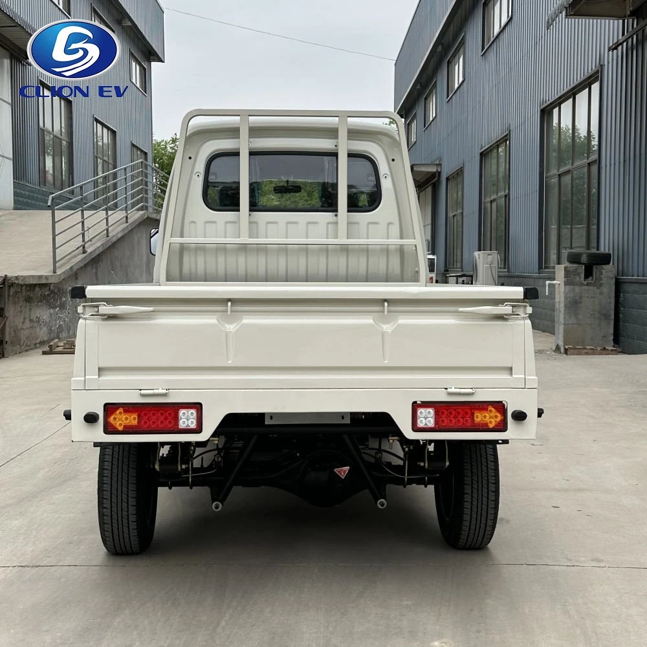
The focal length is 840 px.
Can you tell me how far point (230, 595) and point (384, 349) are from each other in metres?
1.34

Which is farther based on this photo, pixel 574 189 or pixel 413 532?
pixel 574 189

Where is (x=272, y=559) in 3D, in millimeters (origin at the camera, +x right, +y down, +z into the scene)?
(-263, 1221, 4332)

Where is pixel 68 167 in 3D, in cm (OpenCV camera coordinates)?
(-791, -482, 2595)

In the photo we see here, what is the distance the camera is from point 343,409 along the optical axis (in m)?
3.72

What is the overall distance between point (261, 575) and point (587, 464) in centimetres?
320

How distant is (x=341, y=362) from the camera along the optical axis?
373 centimetres

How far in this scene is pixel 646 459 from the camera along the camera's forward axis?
6.45m

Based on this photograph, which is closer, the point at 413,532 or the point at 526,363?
the point at 526,363

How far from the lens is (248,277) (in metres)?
5.45

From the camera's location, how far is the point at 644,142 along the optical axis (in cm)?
1231

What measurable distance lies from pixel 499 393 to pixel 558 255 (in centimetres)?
1348

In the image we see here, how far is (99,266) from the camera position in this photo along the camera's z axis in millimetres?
17094

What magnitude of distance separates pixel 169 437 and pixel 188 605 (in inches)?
30.1

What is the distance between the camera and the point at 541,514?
16.9 ft

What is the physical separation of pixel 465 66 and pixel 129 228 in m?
12.0

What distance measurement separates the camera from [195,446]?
13.6 ft

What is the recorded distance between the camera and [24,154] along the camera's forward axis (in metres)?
22.5

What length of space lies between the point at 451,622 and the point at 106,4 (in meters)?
29.0

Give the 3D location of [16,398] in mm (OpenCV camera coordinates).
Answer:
(-3353, 823, 9141)

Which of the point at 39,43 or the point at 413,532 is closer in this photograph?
the point at 413,532

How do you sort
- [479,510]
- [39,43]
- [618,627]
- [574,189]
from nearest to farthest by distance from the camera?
[618,627] → [479,510] → [574,189] → [39,43]

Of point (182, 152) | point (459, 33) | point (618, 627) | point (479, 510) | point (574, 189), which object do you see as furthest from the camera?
point (459, 33)
